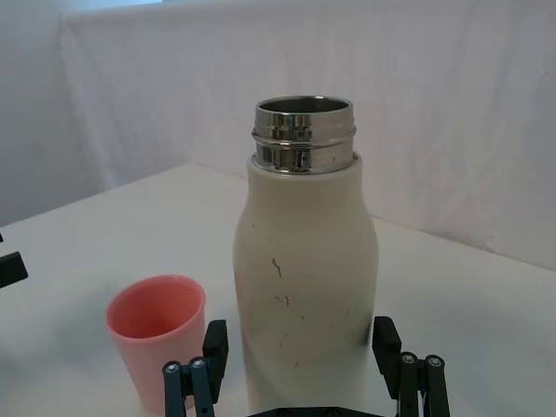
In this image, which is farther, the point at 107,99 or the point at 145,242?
the point at 107,99

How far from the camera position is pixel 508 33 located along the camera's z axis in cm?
35.1

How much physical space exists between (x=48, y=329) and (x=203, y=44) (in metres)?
0.48

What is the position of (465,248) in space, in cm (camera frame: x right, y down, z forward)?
(23.6, 5.1, 45.5)

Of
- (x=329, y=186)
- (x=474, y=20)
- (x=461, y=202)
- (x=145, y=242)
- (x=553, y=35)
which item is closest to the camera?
(x=329, y=186)

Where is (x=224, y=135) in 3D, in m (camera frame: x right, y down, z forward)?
(-0.096, -0.133, 0.670)

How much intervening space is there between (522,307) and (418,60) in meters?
0.29

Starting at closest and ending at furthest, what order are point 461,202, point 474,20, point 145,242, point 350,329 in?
point 350,329, point 474,20, point 461,202, point 145,242

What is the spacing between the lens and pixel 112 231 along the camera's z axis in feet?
1.76

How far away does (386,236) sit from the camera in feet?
1.61

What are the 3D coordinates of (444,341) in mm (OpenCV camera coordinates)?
(149, 119, 321)

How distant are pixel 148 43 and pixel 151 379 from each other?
641 mm

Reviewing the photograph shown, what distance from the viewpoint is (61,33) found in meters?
0.87

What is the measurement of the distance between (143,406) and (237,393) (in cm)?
7.0

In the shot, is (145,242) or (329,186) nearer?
(329,186)

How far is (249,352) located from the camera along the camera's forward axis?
0.18m

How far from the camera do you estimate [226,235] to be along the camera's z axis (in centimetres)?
51.4

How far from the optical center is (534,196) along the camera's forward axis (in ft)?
1.28

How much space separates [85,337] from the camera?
0.34 m

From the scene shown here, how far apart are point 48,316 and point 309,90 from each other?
0.42 meters

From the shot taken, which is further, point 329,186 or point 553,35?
point 553,35

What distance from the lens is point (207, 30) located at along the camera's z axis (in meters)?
0.59

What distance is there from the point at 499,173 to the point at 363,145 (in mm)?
171
